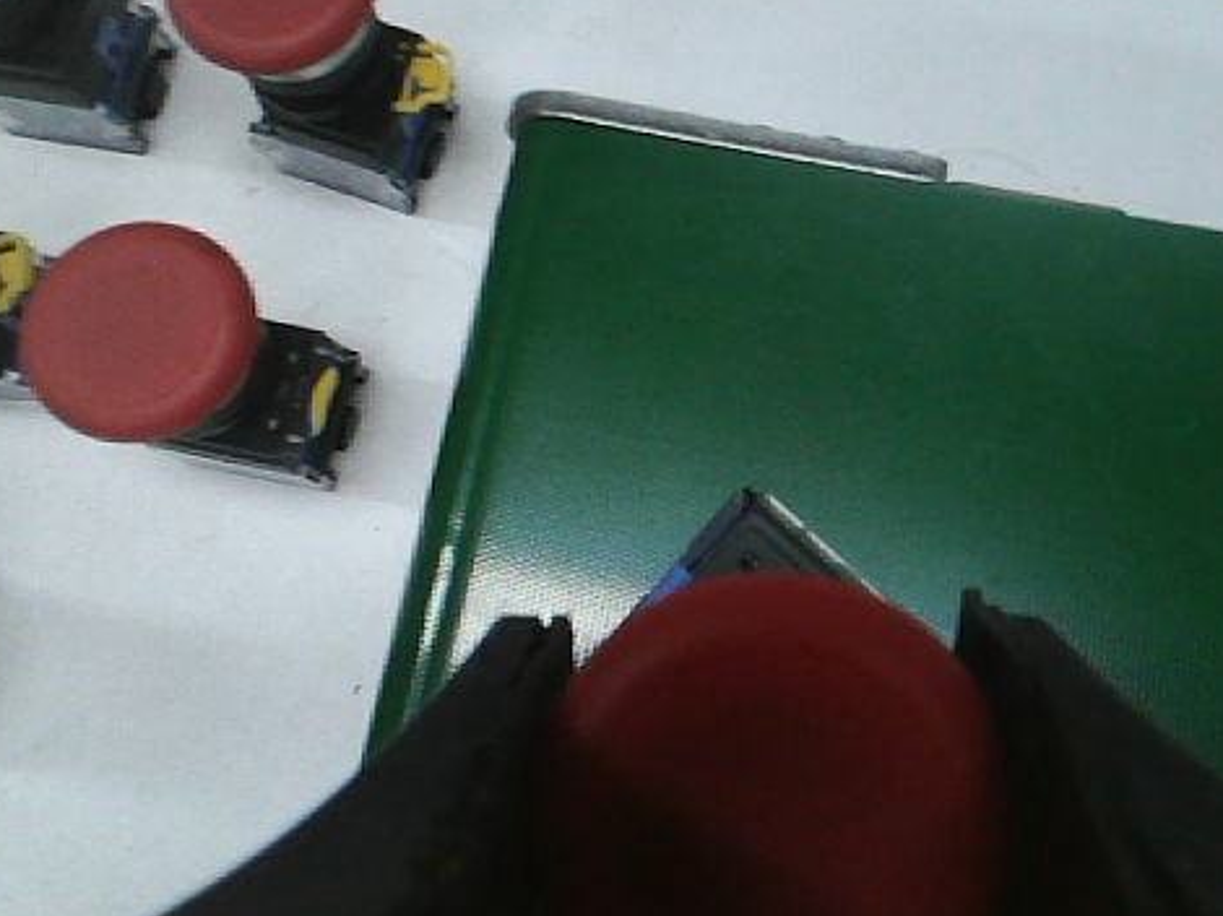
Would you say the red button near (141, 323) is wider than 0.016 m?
yep
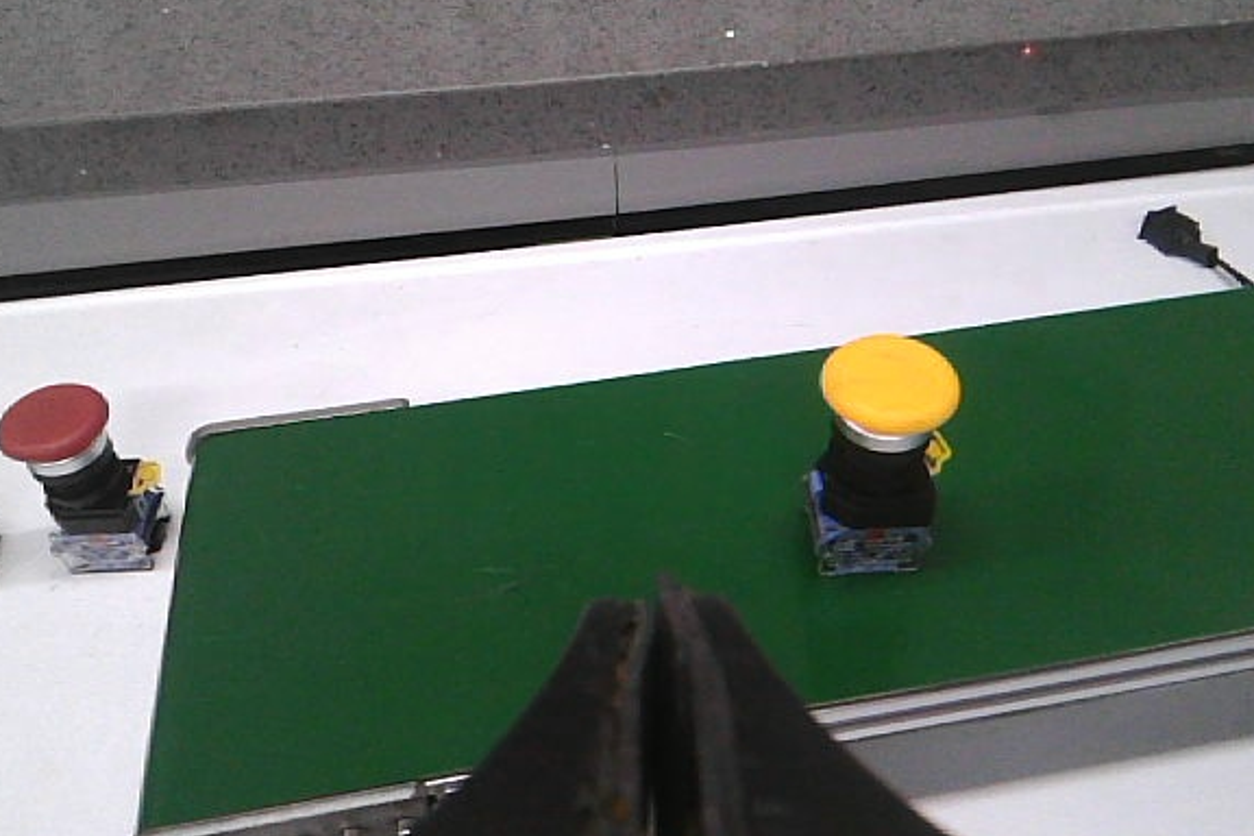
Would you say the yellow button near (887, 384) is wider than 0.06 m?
nope
